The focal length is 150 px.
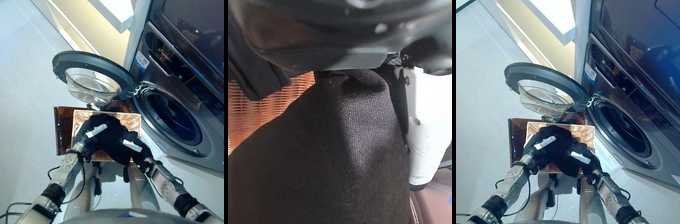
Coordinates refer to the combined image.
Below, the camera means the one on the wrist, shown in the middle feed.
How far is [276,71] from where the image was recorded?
0.220m

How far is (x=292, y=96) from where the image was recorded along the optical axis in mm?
314

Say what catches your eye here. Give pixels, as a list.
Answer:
- black cloth (324, 163)

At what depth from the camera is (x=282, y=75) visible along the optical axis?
0.228 m

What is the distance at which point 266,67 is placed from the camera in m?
0.210

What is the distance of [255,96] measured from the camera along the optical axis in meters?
0.234
